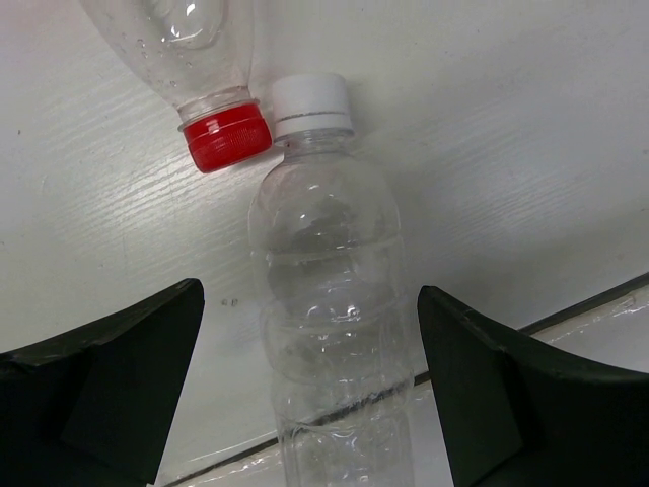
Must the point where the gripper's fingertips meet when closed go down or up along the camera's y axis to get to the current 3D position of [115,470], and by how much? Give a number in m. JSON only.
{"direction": "down", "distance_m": 0.034}

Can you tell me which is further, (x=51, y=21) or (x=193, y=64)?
(x=51, y=21)

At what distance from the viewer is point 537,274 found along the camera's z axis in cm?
20.5

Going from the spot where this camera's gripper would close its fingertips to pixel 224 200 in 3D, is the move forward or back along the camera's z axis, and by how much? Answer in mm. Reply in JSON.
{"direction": "forward", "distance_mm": 43}

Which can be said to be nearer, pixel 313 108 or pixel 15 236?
pixel 313 108

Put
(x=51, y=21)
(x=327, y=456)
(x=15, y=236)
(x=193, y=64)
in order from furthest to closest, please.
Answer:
(x=327, y=456) → (x=15, y=236) → (x=51, y=21) → (x=193, y=64)

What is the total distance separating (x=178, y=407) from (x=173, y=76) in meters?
0.169

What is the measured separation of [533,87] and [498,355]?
154 mm

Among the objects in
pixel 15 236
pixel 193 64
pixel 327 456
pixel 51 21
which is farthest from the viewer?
pixel 327 456

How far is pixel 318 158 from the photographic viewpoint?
6.62 inches

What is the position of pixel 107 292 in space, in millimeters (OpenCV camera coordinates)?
(-111, 23, 202)

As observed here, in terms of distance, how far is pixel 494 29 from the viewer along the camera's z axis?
0.178 meters

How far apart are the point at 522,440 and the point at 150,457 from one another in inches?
3.70

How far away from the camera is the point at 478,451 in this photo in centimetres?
9.2

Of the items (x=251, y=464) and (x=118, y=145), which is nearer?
(x=118, y=145)

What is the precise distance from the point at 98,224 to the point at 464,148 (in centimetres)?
18.2

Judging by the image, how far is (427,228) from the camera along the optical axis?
0.651ft

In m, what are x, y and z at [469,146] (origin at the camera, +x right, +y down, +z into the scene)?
(0.069, -0.048, 0.190)

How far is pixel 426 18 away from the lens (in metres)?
0.177

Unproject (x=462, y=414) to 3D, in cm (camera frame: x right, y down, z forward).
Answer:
(3.6, 4.3, 10.2)

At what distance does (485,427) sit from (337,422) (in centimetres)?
14.6

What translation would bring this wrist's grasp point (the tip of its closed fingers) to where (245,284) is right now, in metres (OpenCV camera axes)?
(-0.034, 0.002, 0.053)

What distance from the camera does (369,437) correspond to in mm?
222

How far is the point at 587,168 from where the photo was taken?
193 millimetres

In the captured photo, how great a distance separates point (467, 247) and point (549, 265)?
0.146 ft

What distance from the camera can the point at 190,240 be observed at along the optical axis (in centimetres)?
19.7

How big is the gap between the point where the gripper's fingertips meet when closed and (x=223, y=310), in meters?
0.075
